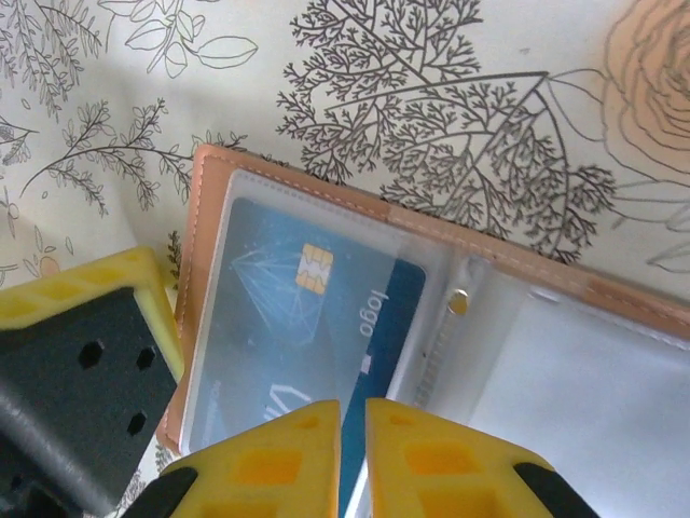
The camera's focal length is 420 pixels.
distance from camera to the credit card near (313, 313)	11.6cm
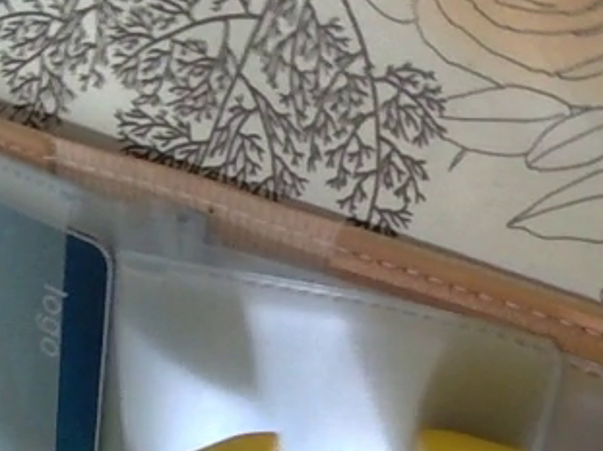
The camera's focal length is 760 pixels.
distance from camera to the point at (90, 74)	10.9cm
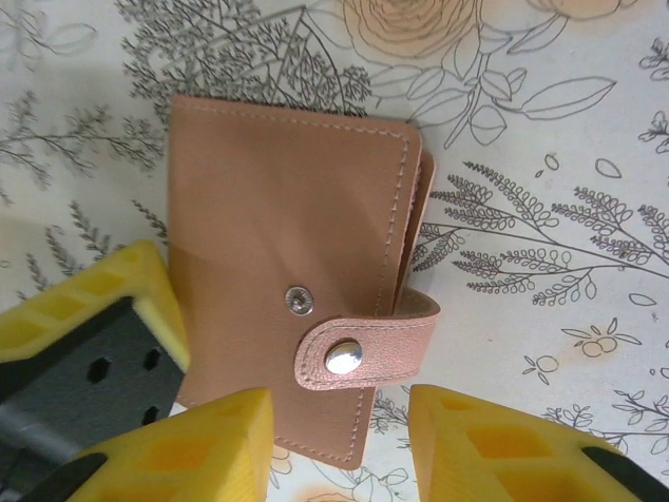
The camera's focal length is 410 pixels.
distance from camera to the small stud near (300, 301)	12.3cm
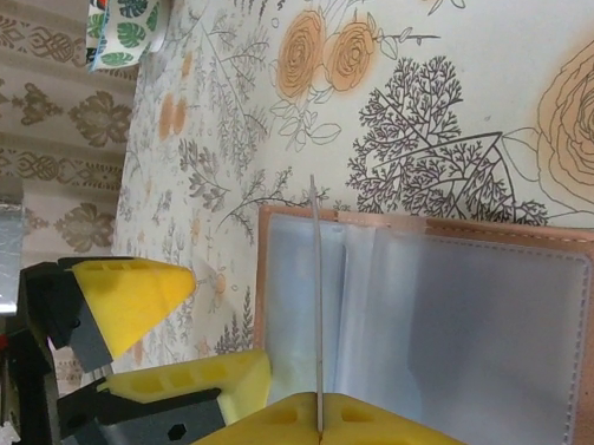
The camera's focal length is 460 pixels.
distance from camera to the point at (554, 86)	10.7cm
